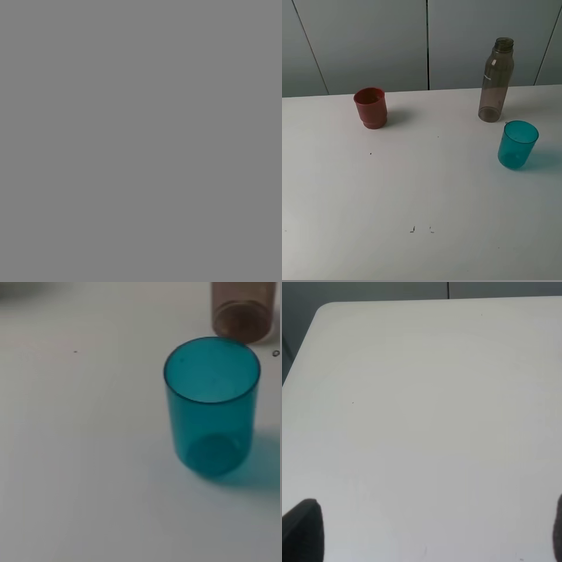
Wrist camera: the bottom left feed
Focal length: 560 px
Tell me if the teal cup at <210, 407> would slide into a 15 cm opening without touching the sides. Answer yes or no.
Yes
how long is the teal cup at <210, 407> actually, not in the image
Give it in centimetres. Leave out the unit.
11.1
